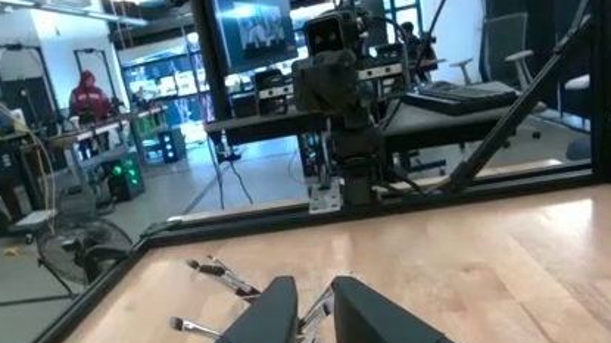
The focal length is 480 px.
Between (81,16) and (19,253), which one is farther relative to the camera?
(81,16)

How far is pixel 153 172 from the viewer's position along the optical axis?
532.0 cm

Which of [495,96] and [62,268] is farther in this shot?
[62,268]

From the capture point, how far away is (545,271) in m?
0.52

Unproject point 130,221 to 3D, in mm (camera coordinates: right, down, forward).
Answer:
(-1420, 403, 3733)

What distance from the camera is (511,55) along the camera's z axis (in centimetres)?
420.6

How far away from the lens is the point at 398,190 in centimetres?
79.5

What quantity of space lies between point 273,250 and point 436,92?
81.8 cm

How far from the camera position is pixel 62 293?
2735 mm

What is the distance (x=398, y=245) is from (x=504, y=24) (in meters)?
4.24

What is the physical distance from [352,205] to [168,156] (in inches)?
190.18

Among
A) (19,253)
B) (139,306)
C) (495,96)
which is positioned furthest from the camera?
(19,253)

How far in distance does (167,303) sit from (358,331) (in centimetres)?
55.2

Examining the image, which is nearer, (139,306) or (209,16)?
(139,306)

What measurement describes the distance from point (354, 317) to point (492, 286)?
1.527 ft

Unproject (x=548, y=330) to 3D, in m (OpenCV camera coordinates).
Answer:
(0.207, 0.137, 0.415)

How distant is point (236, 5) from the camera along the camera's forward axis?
1229mm

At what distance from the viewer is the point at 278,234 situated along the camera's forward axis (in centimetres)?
76.9

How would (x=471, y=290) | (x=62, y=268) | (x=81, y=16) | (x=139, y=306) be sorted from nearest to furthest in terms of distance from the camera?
(x=471, y=290) → (x=139, y=306) → (x=62, y=268) → (x=81, y=16)

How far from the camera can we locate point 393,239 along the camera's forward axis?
671 mm

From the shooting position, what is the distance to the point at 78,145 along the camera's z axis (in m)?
4.55

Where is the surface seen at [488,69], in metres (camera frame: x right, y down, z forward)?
(1.616, -0.897, 4.483)

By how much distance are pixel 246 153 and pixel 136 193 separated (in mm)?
3663
